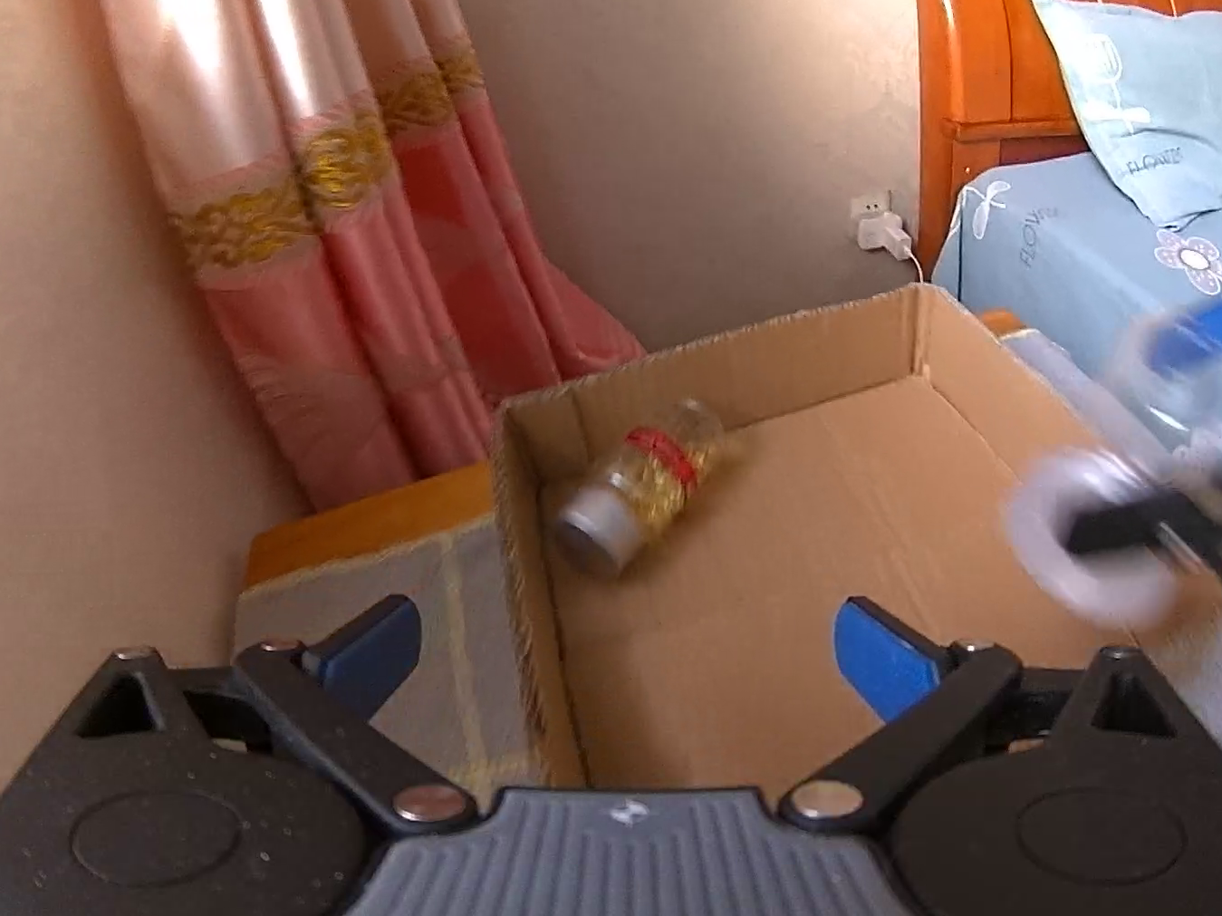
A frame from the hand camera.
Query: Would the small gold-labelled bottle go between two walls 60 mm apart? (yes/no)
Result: yes
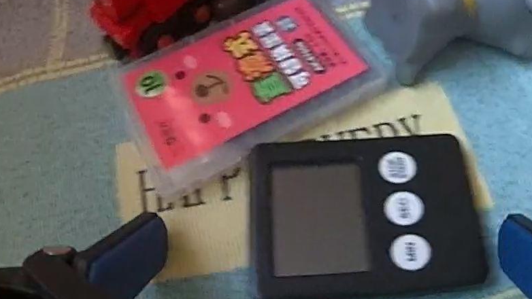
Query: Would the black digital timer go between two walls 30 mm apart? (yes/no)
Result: no
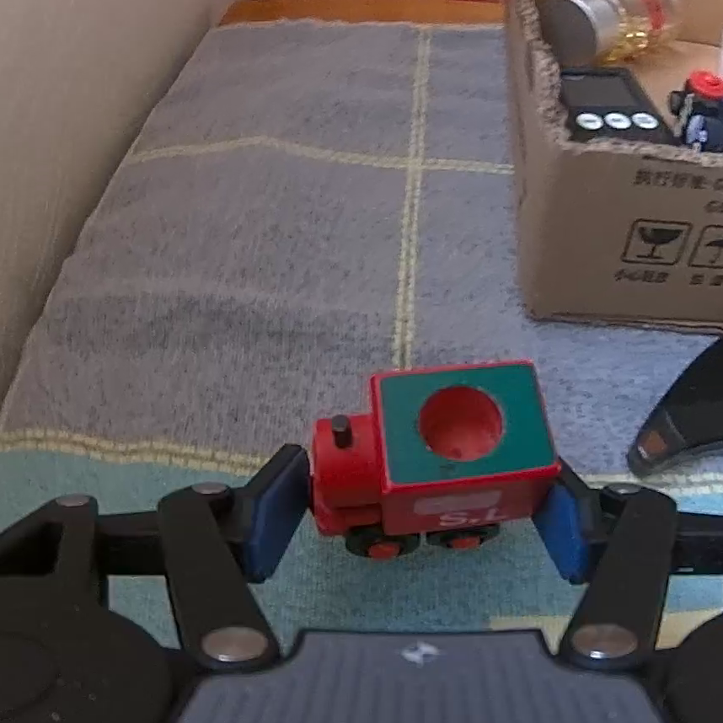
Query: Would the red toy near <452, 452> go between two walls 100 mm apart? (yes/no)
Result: yes
